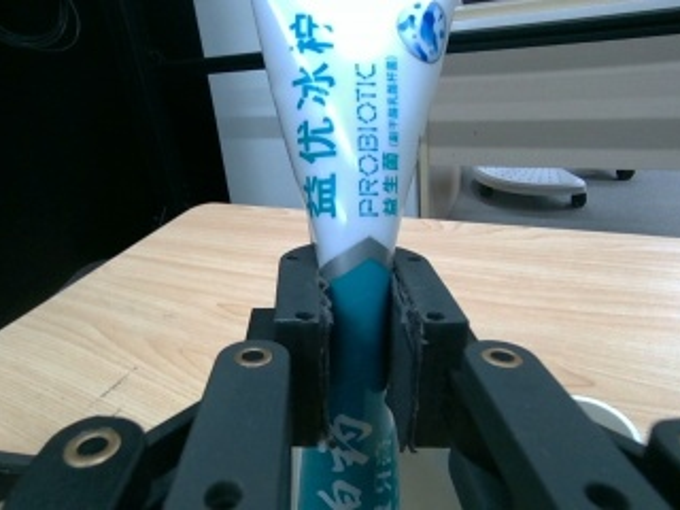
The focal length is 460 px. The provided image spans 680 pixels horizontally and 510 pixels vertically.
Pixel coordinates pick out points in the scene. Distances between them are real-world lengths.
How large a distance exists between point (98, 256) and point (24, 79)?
530 millimetres

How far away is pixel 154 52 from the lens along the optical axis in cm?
124.5

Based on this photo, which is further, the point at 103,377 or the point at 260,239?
the point at 260,239

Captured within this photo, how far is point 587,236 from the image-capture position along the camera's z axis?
0.395m

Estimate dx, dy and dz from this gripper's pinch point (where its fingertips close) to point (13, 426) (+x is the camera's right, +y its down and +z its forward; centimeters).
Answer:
(-19.9, 9.7, 15.2)

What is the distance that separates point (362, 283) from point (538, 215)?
1.775 m

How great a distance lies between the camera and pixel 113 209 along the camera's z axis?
4.533 feet

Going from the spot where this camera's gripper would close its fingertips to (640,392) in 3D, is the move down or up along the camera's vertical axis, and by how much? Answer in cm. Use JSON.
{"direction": "down", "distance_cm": 6.5}

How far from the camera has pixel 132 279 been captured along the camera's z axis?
16.07 inches

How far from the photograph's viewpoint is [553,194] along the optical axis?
1.744 m

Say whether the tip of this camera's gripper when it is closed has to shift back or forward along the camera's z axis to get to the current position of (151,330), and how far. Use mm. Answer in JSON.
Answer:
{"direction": "forward", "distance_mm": 225}

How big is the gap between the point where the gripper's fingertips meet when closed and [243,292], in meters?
0.271

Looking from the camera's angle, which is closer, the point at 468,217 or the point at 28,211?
the point at 28,211

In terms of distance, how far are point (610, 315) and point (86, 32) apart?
1.384 metres

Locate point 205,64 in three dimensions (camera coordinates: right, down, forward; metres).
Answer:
(-0.354, -0.498, 1.184)

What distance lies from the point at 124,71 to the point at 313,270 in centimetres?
138.8

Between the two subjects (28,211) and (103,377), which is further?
(28,211)

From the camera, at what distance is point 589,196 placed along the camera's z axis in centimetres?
180.4

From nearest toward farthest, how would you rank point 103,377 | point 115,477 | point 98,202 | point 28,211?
point 115,477 < point 103,377 < point 28,211 < point 98,202

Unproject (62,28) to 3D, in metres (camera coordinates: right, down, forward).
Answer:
(-0.717, -0.586, 1.141)

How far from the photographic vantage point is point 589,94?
3.839ft

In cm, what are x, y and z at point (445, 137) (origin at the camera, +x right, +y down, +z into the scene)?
(30.1, -34.0, 135.2)

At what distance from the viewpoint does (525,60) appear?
46.64 inches

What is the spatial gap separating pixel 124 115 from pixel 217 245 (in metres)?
1.105

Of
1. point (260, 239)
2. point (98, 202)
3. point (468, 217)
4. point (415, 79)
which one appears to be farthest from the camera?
point (468, 217)

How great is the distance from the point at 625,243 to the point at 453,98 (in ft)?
3.304

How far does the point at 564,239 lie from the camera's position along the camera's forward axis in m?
0.395
